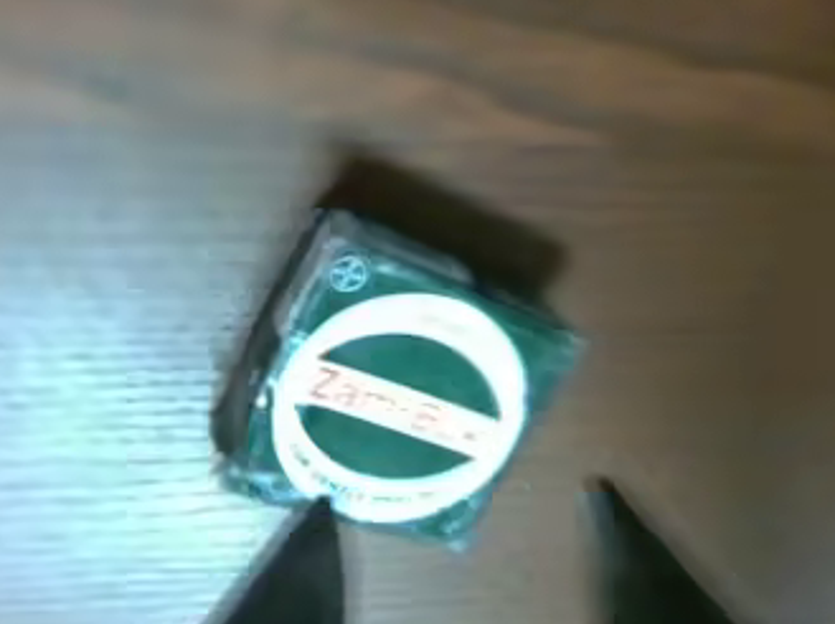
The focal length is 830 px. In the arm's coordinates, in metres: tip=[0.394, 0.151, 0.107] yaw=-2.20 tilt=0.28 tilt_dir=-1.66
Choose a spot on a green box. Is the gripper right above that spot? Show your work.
Green box: pixel (404, 369)
Going straight down, the gripper lands at: (350, 315)
Gap right in the picture ~ 0.011 m
Gap up in the picture ~ -0.013 m
Picture right, in the arm's axes = (cos(yaw), sin(yaw)) = (cos(-2.20), sin(-2.20)) = (-0.589, -0.808)
Picture up, in the arm's axes = (-sin(yaw), cos(yaw)) = (0.808, -0.589)
Move = gap right * picture right + gap up * picture up = 0.011 * (-0.589, -0.808) + (-0.013) * (0.808, -0.589) = (-0.017, -0.001) m
Target = tip + move = (0.394, 0.151) + (-0.017, -0.001) = (0.377, 0.150) m
Distance to move = sqrt((-0.017)**2 + (-0.001)**2) = 0.017 m
Lined up (within 0.02 m)? 0.017 < 0.02, so yes
